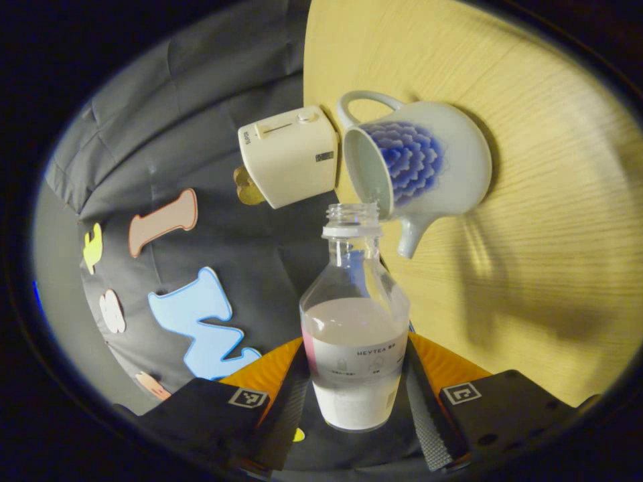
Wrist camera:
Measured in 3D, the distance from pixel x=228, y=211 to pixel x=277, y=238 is 6.6 inches.
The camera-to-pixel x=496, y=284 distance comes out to 5.2 inches.
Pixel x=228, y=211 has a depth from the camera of 21.3 inches.
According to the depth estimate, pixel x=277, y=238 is 20.7 inches from the camera.
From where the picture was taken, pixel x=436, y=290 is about 9.8 inches away.
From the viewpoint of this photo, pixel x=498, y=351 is 5.4 inches away.
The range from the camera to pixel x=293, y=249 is 20.6 inches.
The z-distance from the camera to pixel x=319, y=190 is 19.0 inches.
